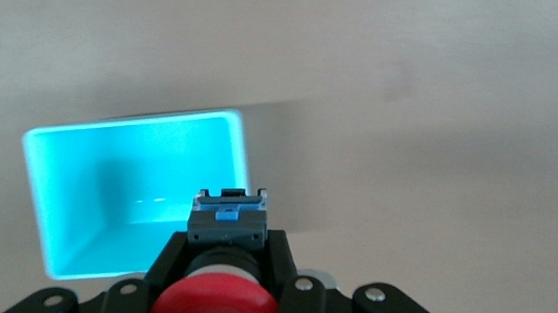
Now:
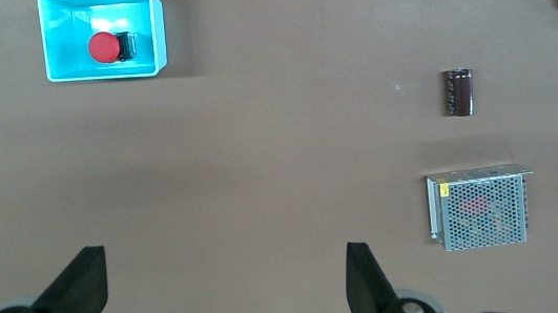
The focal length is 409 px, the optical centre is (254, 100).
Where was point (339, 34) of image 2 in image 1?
[550, 154]
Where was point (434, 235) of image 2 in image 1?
out of view
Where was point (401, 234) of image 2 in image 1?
out of view
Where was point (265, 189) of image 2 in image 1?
out of view
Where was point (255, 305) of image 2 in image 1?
out of view
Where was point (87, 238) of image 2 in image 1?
out of view
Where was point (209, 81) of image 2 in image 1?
[323, 238]
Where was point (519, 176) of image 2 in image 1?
out of view
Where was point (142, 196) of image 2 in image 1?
out of view
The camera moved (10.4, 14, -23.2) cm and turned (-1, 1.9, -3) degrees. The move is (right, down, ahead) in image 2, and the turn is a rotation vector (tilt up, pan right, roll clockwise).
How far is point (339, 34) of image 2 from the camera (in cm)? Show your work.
In image 1: (550, 154)
Lens distortion: small
With the camera's turn undone = (550, 154) rotated by (1, -1.9, 3) degrees = (526, 160)
Shift in x = 526 − 339 = 187 px
Pixels from centre = 526 − 254 = 272 px
Depth = (focal length × move right − pixels from centre × move ahead) ÷ shift = (409 × 10.4 − 272 × (-23.2)) ÷ 187 = (4253.6 − (-6310.4)) ÷ 187 = 10564 ÷ 187 = 56.5 cm
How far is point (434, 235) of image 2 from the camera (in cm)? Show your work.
In image 1: out of view, so can't triangulate
Depth by eye ≈ 58.5 cm
